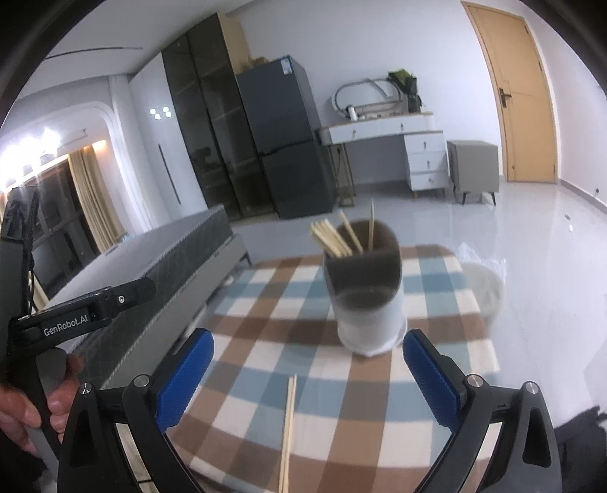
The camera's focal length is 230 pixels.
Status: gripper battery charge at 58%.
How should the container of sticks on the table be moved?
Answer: Keep it upright and steady.
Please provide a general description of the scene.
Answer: The view shows a room with a table in the foreground covered by a checked cloth, on which stand a holder containing thin sticks and, nearer the camera, a pair of loose sticks. Behind it are a mattress, a dark refrigerator, tall cabinets, a white dressing table and a wooden door. Black gripper jaws with blue pads appear at the lower edge of the image.
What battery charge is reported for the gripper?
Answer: 58%
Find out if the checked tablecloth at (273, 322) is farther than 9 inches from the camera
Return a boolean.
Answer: True
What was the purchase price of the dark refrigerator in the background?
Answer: The price of the refrigerator cannot be determined from the photo.
